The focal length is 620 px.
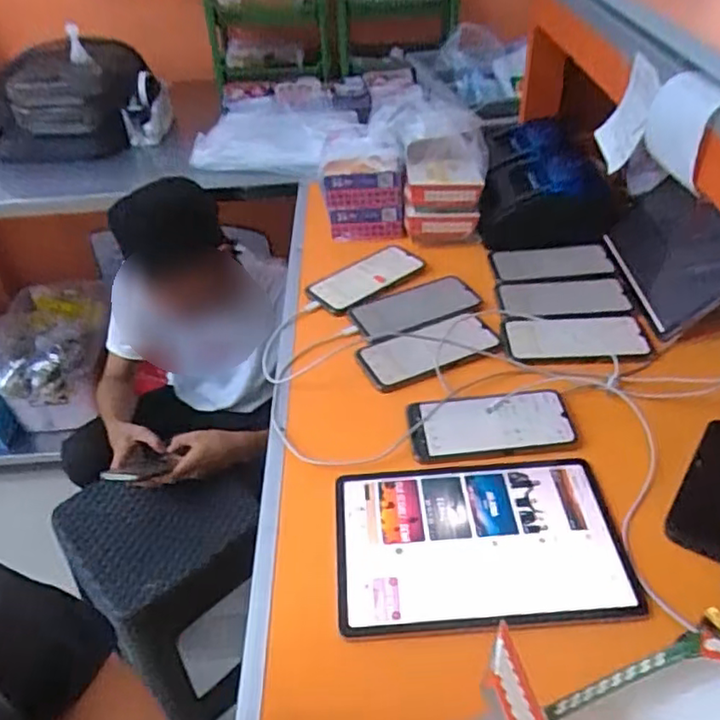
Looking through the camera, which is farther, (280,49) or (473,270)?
(280,49)

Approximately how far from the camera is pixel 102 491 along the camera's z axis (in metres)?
1.059

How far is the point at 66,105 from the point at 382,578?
3.670 ft

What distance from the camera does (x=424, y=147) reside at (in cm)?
92.1

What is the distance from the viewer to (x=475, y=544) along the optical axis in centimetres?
55.9

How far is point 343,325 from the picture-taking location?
2.651 feet

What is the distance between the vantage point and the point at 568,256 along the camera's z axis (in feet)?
2.877

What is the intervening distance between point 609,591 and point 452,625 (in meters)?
0.134

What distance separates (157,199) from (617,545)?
871mm

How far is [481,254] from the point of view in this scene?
939mm

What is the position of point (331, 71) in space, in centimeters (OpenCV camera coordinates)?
(-6.8, -68.9, 148.4)

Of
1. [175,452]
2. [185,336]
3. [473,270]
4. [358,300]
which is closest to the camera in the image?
[358,300]

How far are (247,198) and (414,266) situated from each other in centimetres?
40.8

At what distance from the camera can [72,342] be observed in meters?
1.518

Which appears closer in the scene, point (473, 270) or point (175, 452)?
point (473, 270)

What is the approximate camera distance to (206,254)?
111.2cm

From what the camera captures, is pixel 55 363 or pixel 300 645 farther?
pixel 55 363

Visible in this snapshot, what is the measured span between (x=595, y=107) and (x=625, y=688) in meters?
0.788

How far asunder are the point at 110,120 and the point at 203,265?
1.276 ft

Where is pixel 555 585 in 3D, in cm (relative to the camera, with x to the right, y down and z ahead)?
(16.4, 18.9, 52.1)

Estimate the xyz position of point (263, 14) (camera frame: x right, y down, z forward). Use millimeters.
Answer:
(-192, -686, 1236)

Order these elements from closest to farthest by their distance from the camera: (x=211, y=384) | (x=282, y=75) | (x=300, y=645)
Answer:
(x=300, y=645) → (x=211, y=384) → (x=282, y=75)

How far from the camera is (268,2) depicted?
3.871 feet
